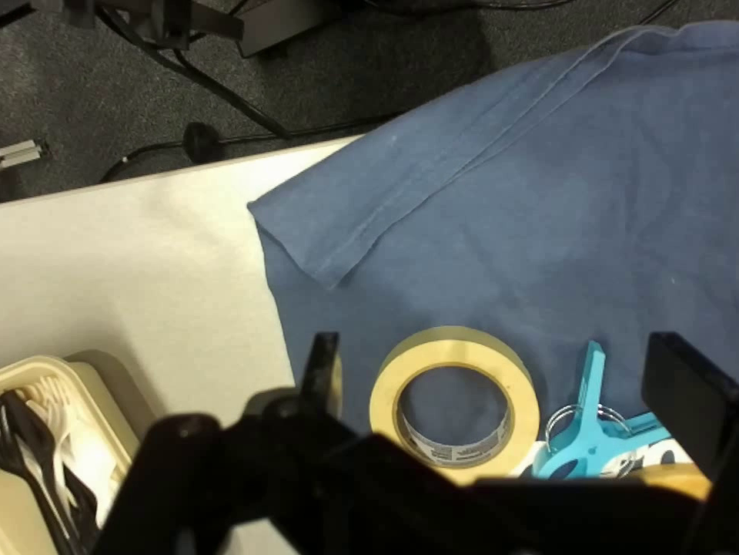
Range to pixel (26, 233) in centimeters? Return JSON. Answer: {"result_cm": 40.8}
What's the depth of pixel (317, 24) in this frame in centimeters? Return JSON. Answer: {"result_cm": 100.7}
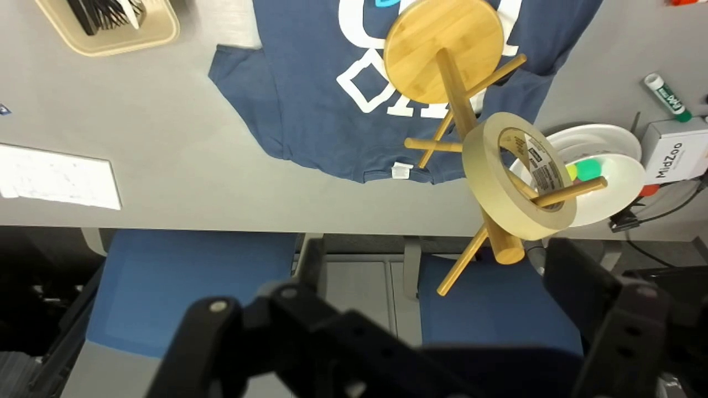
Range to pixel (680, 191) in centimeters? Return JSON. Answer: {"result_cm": 75.7}
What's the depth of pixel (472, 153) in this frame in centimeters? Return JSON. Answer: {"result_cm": 33.2}
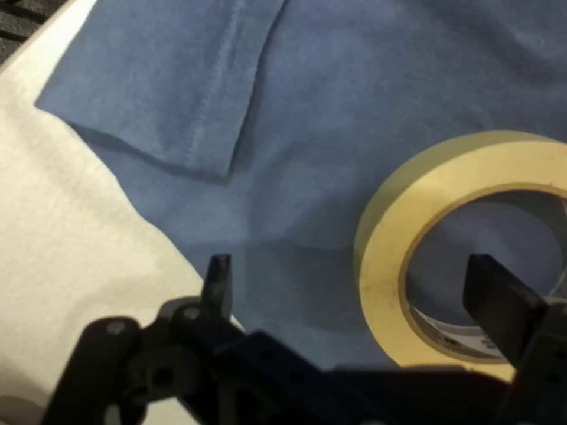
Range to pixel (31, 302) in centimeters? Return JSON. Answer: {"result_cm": 20.9}
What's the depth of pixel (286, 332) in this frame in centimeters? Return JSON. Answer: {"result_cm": 21.4}
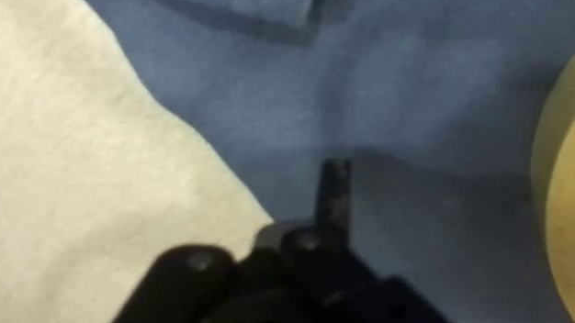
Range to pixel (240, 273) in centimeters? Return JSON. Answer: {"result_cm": 12.3}
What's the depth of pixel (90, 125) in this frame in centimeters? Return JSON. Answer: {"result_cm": 18.2}
